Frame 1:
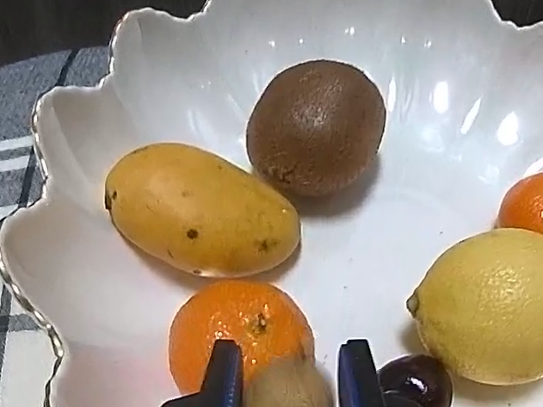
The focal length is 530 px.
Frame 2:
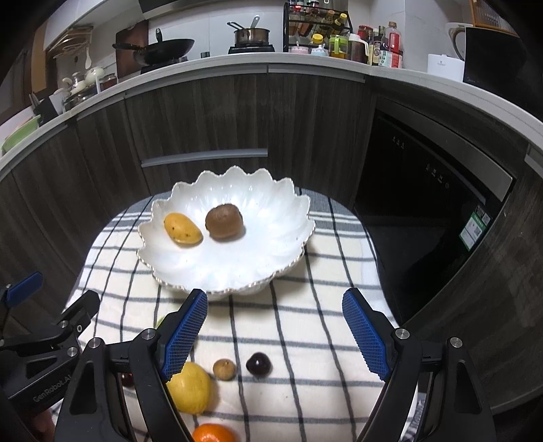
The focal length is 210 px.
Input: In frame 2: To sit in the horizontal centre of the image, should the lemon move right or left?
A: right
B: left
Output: A
